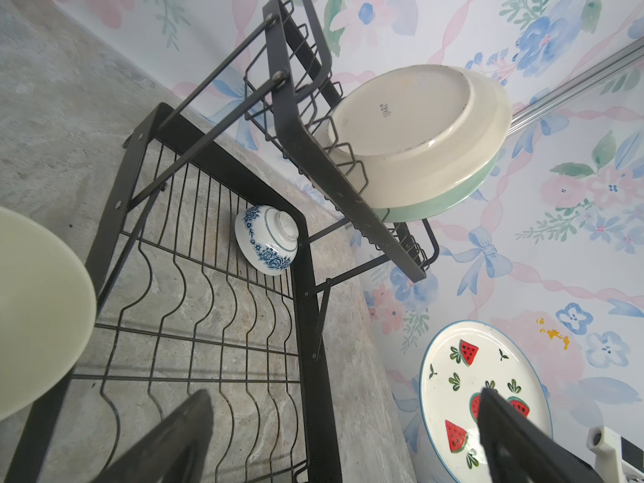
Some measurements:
[request] On the screen, which way vertically is the cream plate at (473,359) from the blue-and-white patterned bowl at (264,227)? Up or down?
[reply] Down
[request] To place the blue-and-white patterned bowl at (264,227) at the cream plate at (473,359), which direction across the image would it travel, left or right?
[reply] Right
[request] Would the blue-and-white patterned bowl at (264,227) be too wide to fit between fingers spread 4.2 centimetres apart?
[reply] Yes
